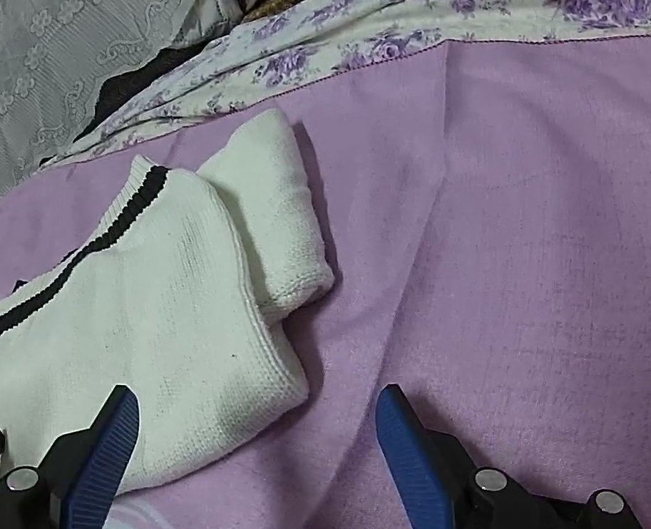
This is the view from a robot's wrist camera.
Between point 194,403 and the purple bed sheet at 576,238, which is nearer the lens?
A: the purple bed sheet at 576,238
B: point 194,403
A
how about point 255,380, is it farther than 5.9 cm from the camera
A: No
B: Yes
B
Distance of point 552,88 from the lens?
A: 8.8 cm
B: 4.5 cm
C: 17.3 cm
C
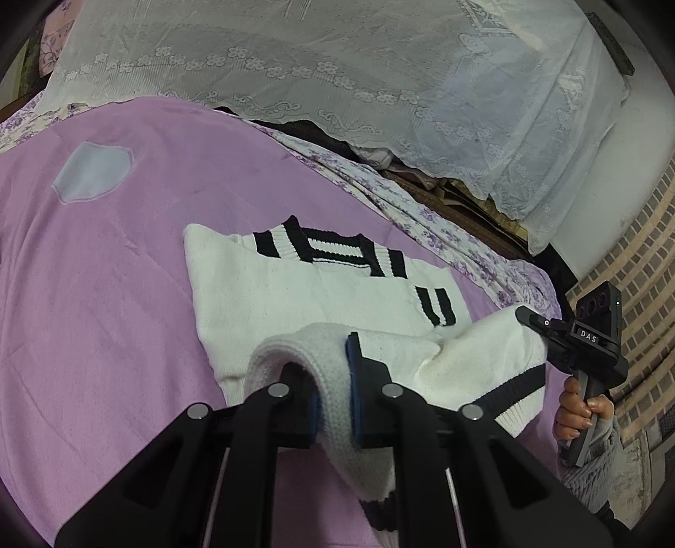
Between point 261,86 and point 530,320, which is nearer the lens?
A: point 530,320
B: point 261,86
A
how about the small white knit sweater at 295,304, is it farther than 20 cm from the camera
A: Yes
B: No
A
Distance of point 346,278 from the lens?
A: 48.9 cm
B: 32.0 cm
B
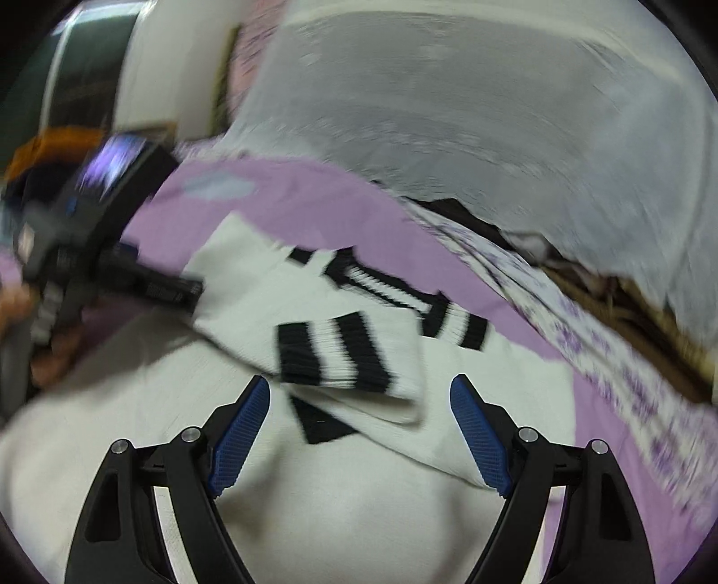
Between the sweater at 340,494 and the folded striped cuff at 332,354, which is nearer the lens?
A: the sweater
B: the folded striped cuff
A
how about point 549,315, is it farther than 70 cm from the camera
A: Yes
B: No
B
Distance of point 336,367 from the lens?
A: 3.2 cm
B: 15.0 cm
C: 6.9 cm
B
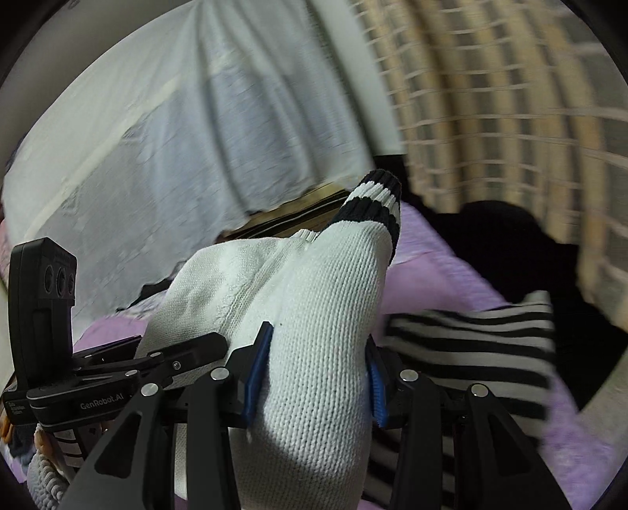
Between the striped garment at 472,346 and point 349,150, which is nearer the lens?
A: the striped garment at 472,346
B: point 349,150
A
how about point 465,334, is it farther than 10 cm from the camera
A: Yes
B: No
A
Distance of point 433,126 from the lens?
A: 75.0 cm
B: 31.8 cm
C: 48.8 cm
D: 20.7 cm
B
